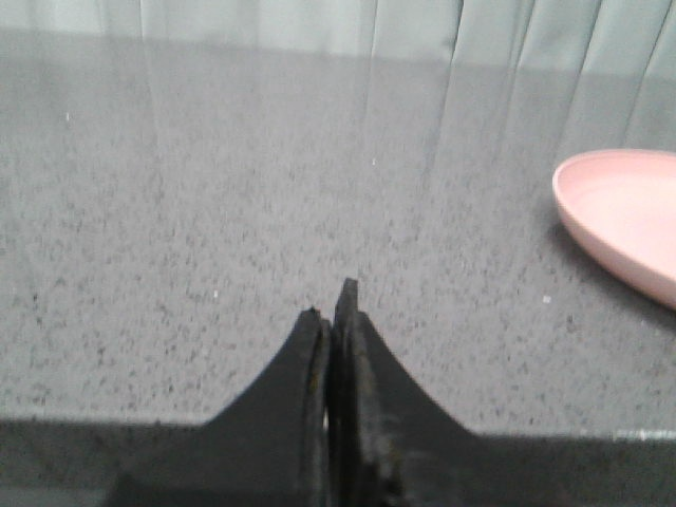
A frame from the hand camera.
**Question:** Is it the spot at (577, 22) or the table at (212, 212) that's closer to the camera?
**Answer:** The table at (212, 212)

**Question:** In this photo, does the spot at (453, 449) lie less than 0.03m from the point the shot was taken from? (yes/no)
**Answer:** No

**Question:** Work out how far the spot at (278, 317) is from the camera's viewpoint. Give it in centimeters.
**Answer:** Approximately 22.8cm

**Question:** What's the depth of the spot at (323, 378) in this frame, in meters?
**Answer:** Approximately 0.100m

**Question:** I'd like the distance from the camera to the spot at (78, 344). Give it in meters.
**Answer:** Approximately 0.207m

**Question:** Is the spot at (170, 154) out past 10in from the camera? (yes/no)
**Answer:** Yes

